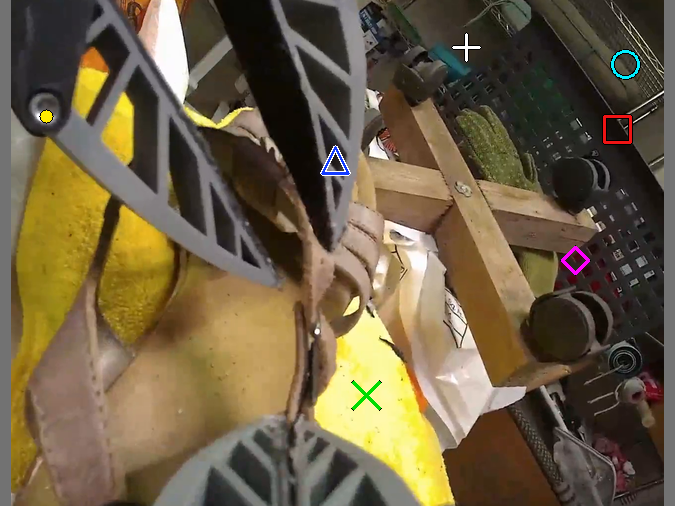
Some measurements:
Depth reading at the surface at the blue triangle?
5.5 inches

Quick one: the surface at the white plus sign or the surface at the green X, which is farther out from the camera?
the surface at the white plus sign

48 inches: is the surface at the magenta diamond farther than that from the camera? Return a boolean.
false

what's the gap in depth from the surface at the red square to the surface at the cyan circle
51.2 inches

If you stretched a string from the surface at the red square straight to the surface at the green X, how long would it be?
22.8 inches

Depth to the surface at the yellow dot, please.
3.5 inches

